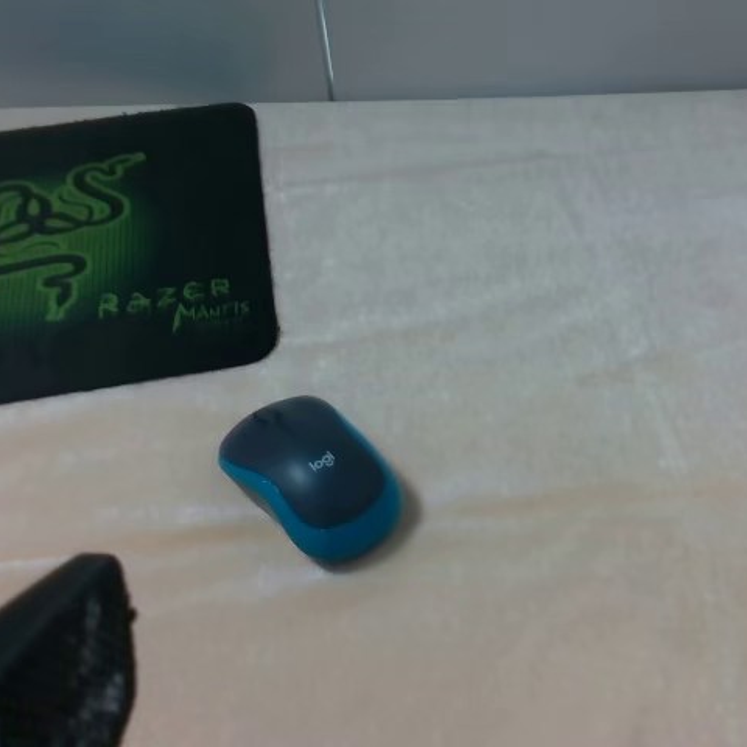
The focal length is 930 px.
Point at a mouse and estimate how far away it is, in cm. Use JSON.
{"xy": [296, 455], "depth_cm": 40.2}
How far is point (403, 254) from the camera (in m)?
0.55
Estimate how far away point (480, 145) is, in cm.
61.9
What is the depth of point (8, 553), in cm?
41.9
